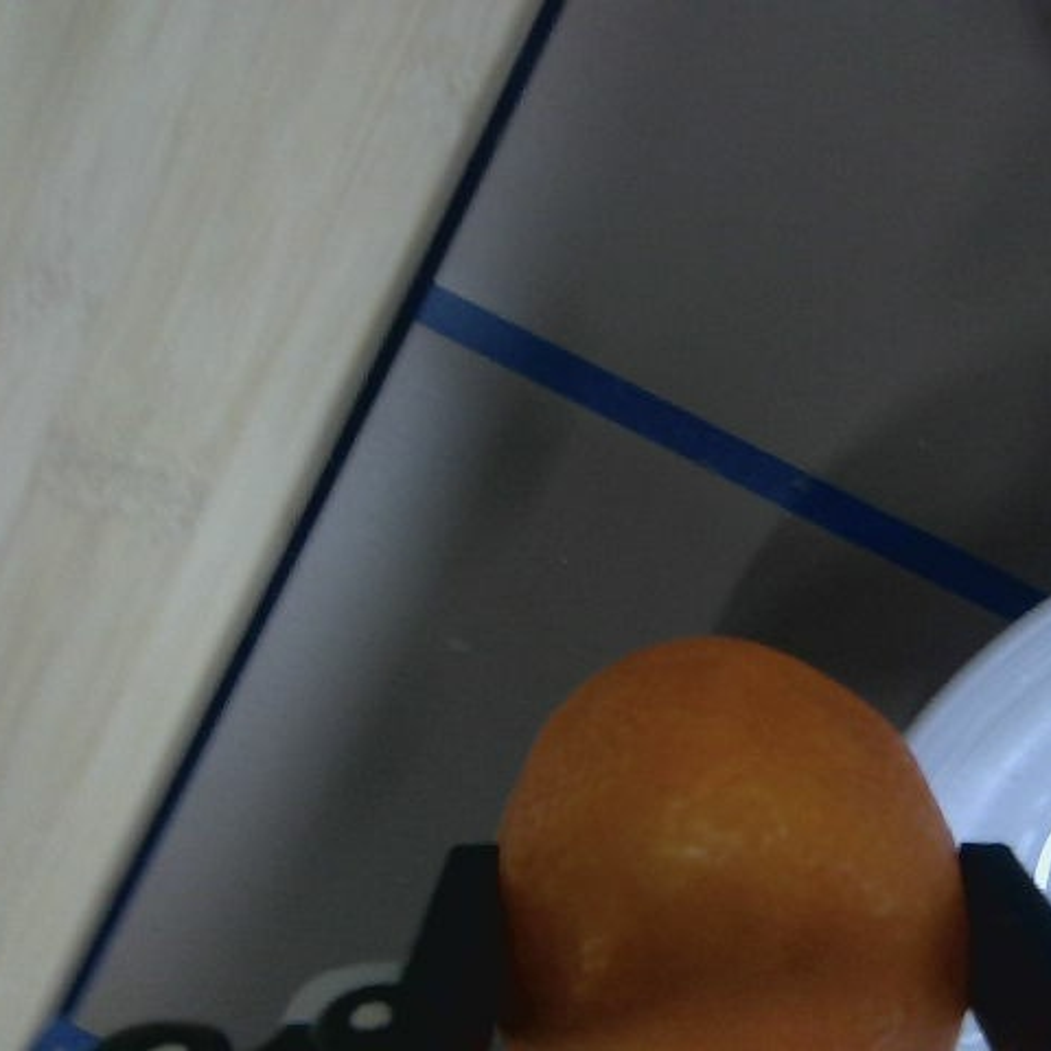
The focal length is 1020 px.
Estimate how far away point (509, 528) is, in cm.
24.2
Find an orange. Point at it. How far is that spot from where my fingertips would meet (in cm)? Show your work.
Where the fingertips would meet: at (721, 893), depth ≈ 16.0 cm
Orange: at (732, 863), depth ≈ 12.7 cm
Ahead = object depth - fingertip depth = 12.7 - 16.0 = -3.3 cm
Right of the fingertips ≈ -0.1 cm
Down from the fingertips ≈ -1.6 cm
Straight-line distance = sqrt(ahead^2 + right^2 + down^2) = sqrt((-3.3)^2 + (-0.1)^2 + (-1.6)^2) = 3.7 cm
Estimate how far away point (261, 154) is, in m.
0.214
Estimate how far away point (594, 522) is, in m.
0.241
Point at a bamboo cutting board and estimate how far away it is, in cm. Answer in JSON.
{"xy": [191, 191], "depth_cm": 21.6}
